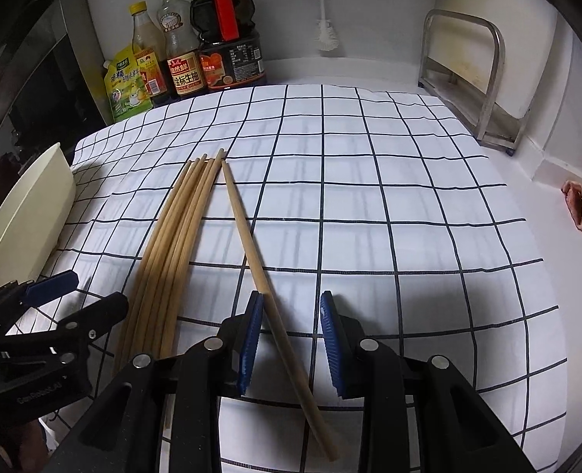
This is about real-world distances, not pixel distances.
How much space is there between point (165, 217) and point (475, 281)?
233 millimetres

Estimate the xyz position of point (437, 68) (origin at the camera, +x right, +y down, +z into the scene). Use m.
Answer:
(0.274, -0.321, 0.299)

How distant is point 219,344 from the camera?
2.96 inches

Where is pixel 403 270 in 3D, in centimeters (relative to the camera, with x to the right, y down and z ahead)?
(6.9, 2.0, 13.4)

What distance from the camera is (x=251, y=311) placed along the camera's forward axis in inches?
3.98

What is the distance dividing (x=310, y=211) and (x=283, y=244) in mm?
33

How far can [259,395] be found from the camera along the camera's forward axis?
0.101 m

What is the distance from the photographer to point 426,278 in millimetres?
128

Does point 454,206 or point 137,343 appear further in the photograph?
point 454,206

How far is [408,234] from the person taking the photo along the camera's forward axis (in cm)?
14.8

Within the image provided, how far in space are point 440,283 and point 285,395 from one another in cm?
11.1

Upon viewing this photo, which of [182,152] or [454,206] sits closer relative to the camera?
[454,206]

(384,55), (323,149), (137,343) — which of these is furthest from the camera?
(384,55)

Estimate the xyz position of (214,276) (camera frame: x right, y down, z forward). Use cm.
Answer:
(-4.9, 2.5, 14.5)

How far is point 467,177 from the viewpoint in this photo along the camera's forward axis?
0.546 ft

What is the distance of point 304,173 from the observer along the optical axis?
0.195 m

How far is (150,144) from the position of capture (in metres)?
0.273

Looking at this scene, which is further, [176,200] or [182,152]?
[182,152]

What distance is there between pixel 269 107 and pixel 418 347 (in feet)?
0.956

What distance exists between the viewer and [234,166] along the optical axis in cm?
21.1

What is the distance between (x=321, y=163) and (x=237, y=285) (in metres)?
0.127

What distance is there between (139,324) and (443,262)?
20.1cm

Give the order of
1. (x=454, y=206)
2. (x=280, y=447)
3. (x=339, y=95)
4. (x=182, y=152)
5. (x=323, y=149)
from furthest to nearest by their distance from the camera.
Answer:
(x=339, y=95) → (x=182, y=152) → (x=323, y=149) → (x=454, y=206) → (x=280, y=447)
